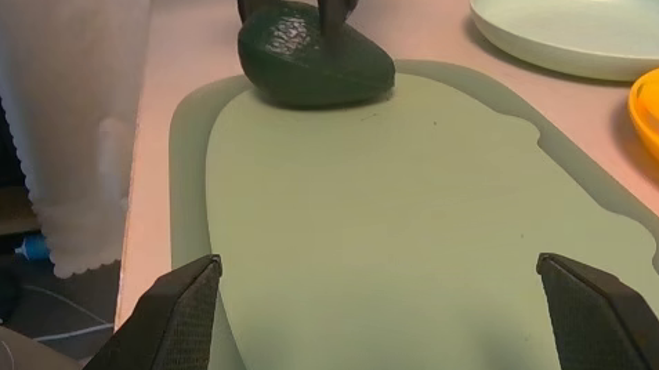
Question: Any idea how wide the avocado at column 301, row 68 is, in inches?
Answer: 2.2

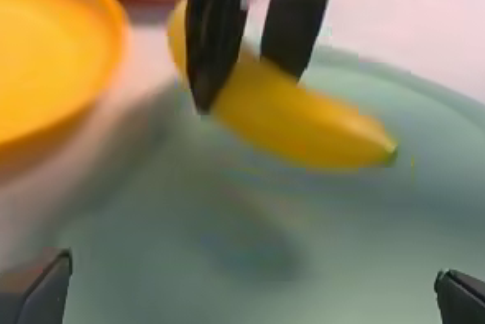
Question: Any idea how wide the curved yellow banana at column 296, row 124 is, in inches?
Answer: 1.3

